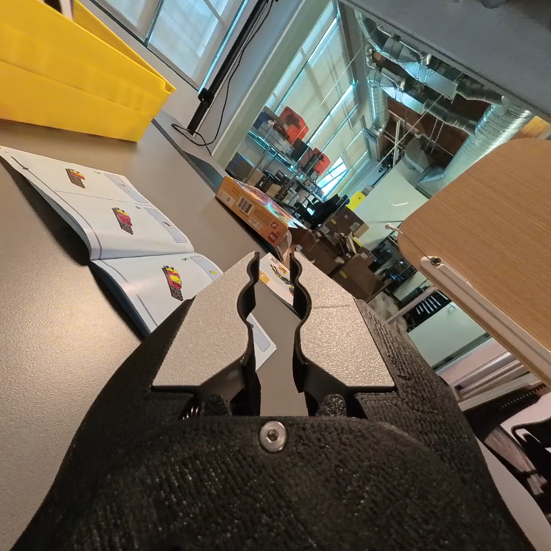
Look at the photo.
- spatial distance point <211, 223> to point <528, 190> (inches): 17
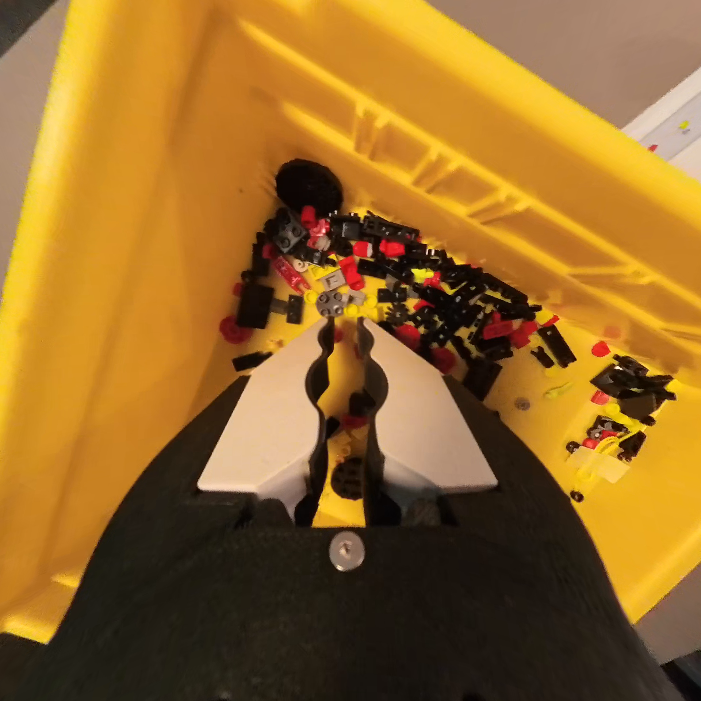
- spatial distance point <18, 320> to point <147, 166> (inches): 2
